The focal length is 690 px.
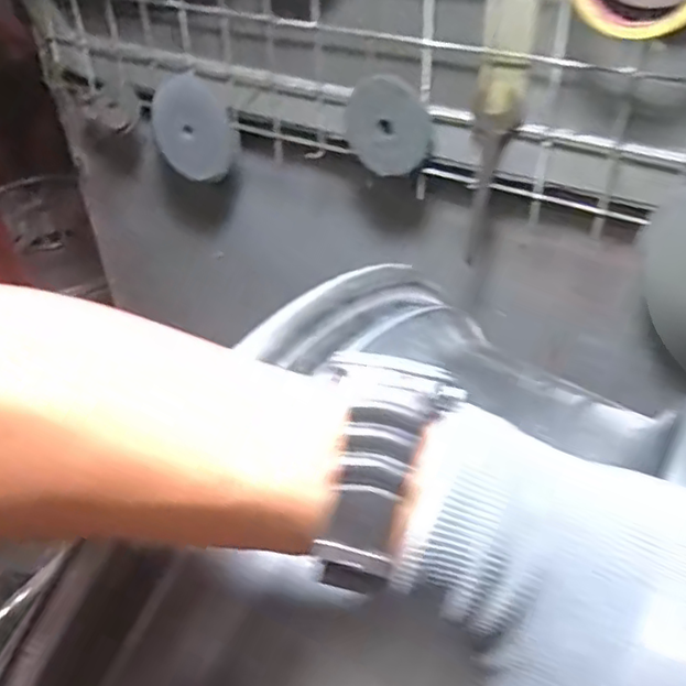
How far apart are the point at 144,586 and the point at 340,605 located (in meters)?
0.081

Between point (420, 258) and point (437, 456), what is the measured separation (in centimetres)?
56.2

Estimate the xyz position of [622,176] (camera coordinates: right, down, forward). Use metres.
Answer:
(0.220, -0.131, 0.538)

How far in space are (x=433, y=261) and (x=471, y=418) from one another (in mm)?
539

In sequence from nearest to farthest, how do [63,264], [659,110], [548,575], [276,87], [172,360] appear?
[548,575]
[172,360]
[659,110]
[276,87]
[63,264]

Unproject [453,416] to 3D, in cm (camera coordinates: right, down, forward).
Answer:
(3.5, 2.3, 21.7)

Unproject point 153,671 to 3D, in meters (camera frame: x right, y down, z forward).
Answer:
(-0.076, 0.132, 0.281)

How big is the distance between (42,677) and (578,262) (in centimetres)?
55.0

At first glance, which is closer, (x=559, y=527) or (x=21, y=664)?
(x=559, y=527)

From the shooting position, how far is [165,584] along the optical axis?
0.288 metres

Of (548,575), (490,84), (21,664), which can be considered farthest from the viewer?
(490,84)

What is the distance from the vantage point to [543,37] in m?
0.519

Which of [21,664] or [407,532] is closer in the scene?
[407,532]

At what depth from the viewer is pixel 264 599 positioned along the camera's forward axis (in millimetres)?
288

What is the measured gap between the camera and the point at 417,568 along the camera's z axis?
197 mm

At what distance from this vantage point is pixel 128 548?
28.9 cm

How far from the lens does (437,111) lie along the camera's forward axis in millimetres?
591

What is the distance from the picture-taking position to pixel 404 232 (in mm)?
743

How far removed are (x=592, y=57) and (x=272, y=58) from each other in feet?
0.988

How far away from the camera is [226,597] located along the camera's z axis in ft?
0.947

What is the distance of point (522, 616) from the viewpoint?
0.637 ft

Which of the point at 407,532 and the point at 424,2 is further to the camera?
the point at 424,2

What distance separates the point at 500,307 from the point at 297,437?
559 mm
